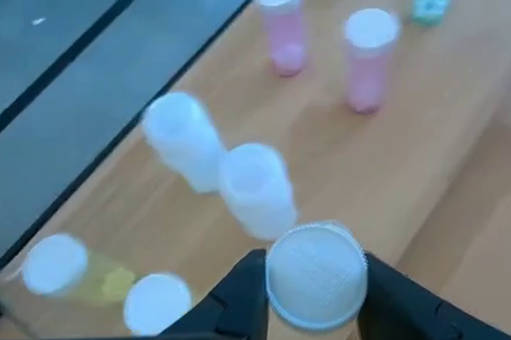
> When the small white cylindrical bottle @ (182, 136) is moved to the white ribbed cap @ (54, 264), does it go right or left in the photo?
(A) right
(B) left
(B) left
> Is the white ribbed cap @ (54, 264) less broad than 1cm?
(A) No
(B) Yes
(A) No
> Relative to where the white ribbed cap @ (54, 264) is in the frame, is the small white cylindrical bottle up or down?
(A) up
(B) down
(A) up
